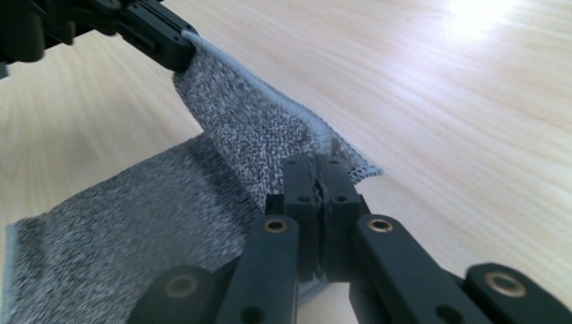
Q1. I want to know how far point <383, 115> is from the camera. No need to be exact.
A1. 23 cm

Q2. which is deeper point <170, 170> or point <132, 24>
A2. point <170, 170>

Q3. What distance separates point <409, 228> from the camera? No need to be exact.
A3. 17 cm

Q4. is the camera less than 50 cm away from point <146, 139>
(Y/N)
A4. Y

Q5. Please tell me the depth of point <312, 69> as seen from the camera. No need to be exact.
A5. 28 cm

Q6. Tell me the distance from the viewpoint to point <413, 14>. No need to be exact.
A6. 32 cm

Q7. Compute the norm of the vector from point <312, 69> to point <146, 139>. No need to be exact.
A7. 16 cm

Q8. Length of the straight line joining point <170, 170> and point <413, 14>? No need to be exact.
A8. 30 cm

